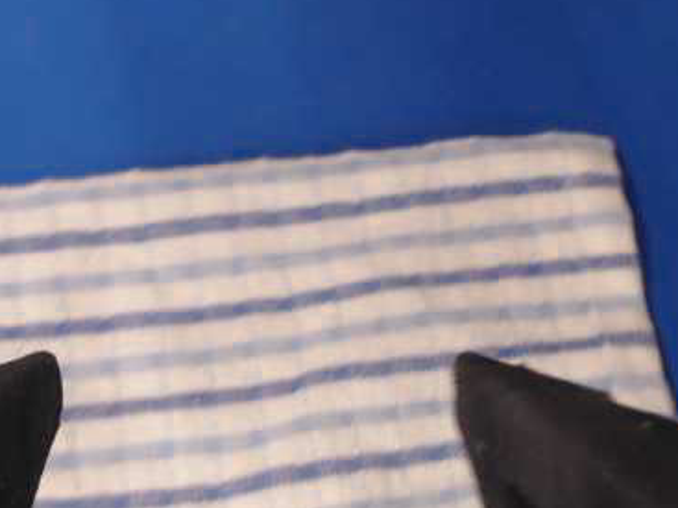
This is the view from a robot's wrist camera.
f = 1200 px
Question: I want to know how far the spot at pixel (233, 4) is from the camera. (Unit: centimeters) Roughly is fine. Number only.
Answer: 40

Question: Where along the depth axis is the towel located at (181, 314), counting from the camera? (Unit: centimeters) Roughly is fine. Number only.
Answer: 34

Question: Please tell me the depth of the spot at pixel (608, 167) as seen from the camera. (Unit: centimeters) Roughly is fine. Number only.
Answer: 39

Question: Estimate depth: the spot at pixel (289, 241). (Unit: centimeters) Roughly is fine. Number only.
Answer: 36

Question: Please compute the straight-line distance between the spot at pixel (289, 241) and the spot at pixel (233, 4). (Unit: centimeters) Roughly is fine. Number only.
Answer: 9

